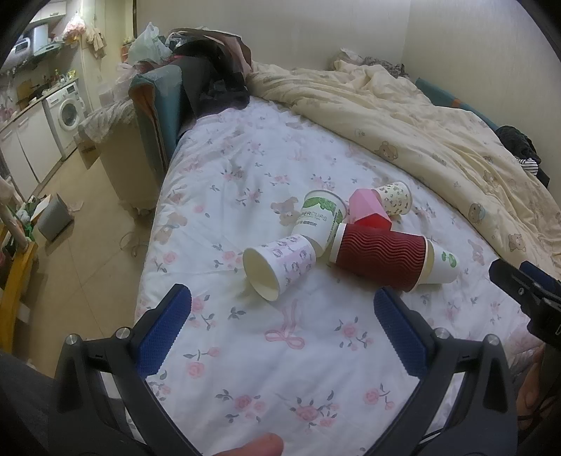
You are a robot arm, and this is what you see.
Give me the longest visible dimension of the lilac-print cup at (275, 265). Use millimetres.
89 mm
What's the z-distance of the floral white bedsheet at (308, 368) from the camera? Use millimetres.
205 mm
What's the camera depth reading for the lilac-print cup at (275, 265)? Use millimetres.
225 mm
Test: the lilac-print cup at (275, 265) width greater than 40 mm? (yes/no)
yes
